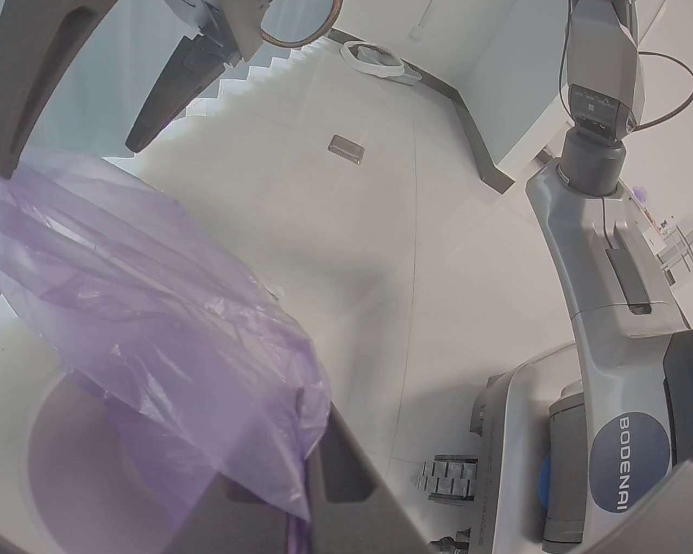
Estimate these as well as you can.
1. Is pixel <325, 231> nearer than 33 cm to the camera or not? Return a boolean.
False
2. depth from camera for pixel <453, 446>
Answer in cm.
Roughly 52.9 cm
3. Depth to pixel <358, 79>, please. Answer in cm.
Roughly 128.1 cm
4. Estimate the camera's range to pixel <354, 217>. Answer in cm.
Roughly 72.0 cm
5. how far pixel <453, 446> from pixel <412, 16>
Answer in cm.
Roughly 218.0 cm
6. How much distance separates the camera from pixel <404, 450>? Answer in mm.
Roughly 483 mm
